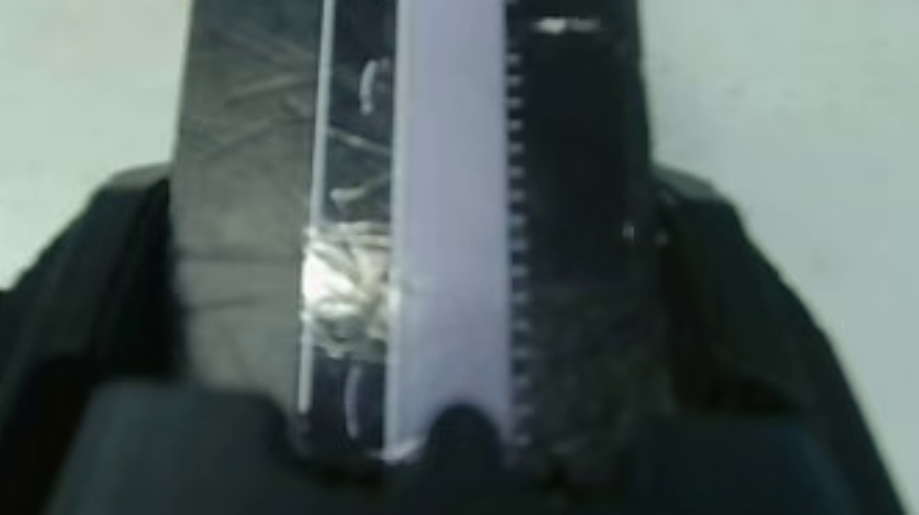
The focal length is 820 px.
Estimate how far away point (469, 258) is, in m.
0.09
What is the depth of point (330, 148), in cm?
9.2
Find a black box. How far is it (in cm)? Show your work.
Pixel: (419, 214)
Opposite edges: (184, 103), (643, 103)
Apparent size = 643 − 184 = 459 px
Real size ≈ 5.3 cm
Depth = focal length × real size ÷ apparent size = 820 × 5.3 ÷ 459 = 9.5 cm
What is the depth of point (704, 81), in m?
0.17
